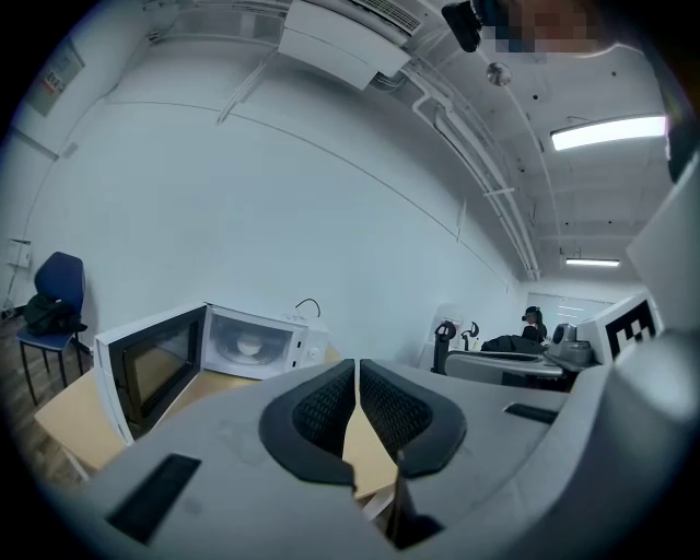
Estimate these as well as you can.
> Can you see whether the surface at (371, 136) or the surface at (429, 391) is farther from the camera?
The surface at (371, 136)
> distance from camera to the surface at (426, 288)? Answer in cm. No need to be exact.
Approx. 155 centimeters
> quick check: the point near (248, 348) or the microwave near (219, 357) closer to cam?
The microwave
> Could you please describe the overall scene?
A gripper with dark, textured fingertips is in the foreground, with an open white microwave on a light wooden table beyond it. A blue chair holding a black bag stands to the left, while a person and assorted equipment are visible in the background to the right. The room has plain white walls, exposed ceiling pipes and bright ceiling lights.
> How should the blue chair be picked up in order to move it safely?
By its frame, after removing the bag.
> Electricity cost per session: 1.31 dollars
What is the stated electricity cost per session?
1.31 dollars
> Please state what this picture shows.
The picture shows a fisheye view from a gripper facing a white microwave with its door open, in a white-walled room.
